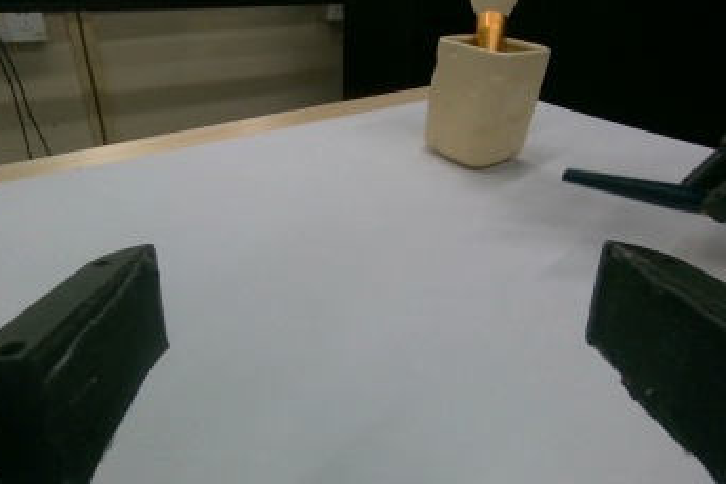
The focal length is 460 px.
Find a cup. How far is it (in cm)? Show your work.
Position in the image: (489, 97)
Endpoints: (471, 167), (493, 52)
Apparent size = √((493 − 471)² + (167 − 52)²) = 117 px
True size ≈ 10.4 cm
Distance = focal length × true size ÷ apparent size = 460 × 10.4 ÷ 117 = 40.9 cm
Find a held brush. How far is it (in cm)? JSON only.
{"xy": [623, 186], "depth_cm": 31.0}
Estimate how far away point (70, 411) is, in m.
0.063
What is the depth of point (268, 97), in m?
1.743
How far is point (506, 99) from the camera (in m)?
0.400
